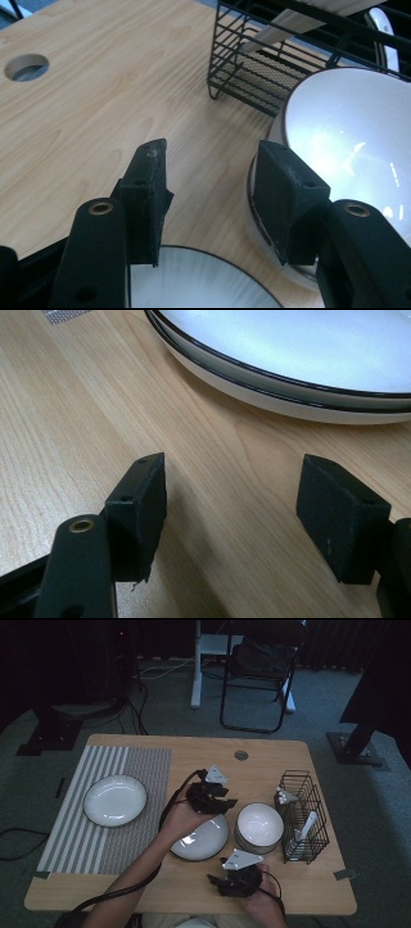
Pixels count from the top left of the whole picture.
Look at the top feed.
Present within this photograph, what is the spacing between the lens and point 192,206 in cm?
24.0

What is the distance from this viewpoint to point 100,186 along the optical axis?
240 mm

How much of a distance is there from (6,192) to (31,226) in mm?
43

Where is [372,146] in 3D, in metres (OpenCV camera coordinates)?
(0.106, -0.004, 0.184)

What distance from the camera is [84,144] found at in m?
0.262

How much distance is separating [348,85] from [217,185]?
12.9 centimetres

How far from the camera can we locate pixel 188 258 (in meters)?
0.182

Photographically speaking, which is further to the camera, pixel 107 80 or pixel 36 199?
pixel 107 80

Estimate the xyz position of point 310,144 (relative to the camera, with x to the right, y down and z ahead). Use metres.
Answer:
(0.065, -0.006, 0.178)

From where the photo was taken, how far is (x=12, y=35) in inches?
13.42

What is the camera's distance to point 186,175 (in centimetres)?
25.6

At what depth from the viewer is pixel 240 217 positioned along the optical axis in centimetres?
23.9

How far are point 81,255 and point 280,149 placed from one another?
71mm

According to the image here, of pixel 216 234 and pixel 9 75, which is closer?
pixel 216 234

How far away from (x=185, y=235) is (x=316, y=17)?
183mm

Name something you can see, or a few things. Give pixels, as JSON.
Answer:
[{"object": "wire rack", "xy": [325, 58]}]

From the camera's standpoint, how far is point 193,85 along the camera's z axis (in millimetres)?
321

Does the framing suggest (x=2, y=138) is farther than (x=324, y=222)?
Yes
